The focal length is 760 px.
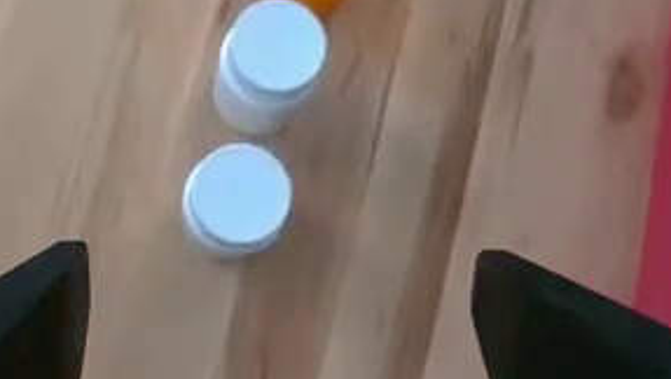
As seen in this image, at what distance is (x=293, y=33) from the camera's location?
0.277 meters

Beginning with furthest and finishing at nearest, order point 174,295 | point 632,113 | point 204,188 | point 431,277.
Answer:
point 632,113, point 431,277, point 174,295, point 204,188

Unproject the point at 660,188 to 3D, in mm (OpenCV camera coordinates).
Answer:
(144, -1, 365)

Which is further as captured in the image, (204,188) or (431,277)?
(431,277)

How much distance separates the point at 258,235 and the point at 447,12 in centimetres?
16.5

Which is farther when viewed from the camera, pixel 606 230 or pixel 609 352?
pixel 606 230

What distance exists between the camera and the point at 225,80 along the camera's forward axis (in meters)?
0.296

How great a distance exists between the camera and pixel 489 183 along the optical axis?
36.1 centimetres

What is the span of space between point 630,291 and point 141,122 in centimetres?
23.4

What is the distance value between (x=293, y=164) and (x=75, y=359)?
25.0 centimetres

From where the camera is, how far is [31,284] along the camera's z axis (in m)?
0.086

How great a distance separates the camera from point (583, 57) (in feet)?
1.244

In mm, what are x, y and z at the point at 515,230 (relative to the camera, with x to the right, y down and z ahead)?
(80, 18, 360)

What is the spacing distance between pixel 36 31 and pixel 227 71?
104 mm

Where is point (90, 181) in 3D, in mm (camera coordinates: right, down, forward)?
(-109, -4, 324)

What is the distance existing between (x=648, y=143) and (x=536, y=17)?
0.259 feet

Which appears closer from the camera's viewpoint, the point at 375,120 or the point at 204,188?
the point at 204,188

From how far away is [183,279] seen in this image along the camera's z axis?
32.7 centimetres

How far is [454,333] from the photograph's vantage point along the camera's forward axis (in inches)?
13.69

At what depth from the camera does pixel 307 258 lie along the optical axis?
339mm

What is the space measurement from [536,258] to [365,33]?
0.129m

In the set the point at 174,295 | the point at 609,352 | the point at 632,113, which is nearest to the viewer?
the point at 609,352

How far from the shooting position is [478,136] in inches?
14.29
